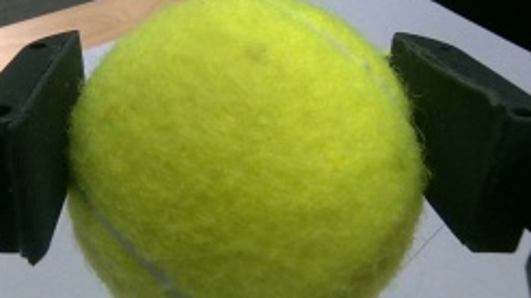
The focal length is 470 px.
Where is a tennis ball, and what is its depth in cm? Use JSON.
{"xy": [244, 154], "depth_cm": 7.6}
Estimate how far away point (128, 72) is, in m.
0.088
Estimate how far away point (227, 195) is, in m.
0.076
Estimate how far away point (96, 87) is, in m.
0.094
